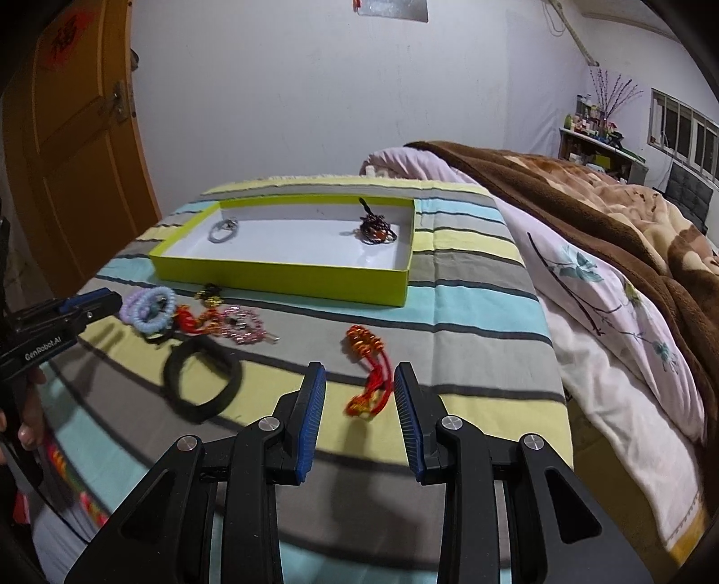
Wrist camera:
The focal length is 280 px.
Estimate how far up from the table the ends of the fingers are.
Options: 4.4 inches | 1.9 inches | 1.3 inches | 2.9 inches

1.3 inches

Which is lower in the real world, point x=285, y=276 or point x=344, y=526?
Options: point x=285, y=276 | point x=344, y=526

point x=344, y=526

